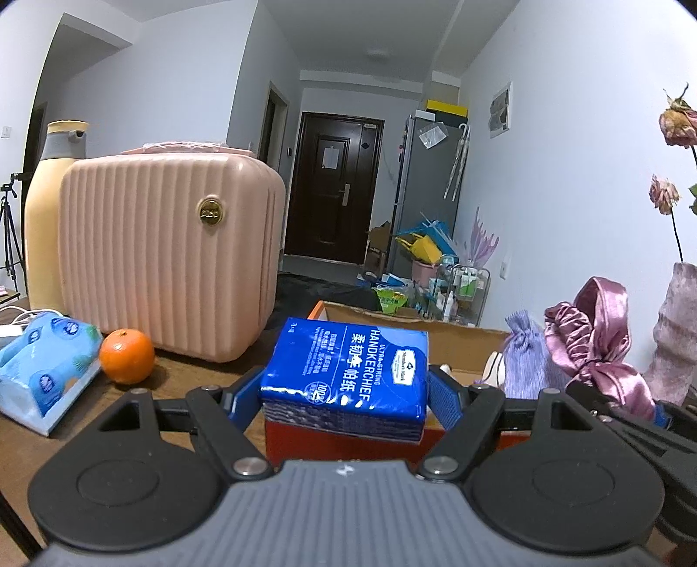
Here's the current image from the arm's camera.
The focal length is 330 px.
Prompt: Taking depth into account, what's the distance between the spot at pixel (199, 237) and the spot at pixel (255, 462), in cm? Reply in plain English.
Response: Straight line: 28.5 centimetres.

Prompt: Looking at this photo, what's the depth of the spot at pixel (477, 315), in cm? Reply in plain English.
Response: Roughly 194.0 centimetres.

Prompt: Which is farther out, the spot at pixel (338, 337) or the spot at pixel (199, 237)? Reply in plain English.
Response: It would be the spot at pixel (199, 237).

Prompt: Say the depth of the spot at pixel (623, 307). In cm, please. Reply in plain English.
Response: Estimated at 14.8 centimetres.

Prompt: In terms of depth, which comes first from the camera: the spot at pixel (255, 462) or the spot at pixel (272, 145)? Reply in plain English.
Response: The spot at pixel (255, 462), by the look of it.

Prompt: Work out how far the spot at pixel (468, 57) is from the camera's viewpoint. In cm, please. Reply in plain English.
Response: It's 237.2 centimetres away.

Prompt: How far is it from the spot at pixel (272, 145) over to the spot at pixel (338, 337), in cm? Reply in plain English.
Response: Around 399.2 centimetres, point to point.

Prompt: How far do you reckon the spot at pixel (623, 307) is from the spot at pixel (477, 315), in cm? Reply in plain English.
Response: I get 191.2 centimetres.

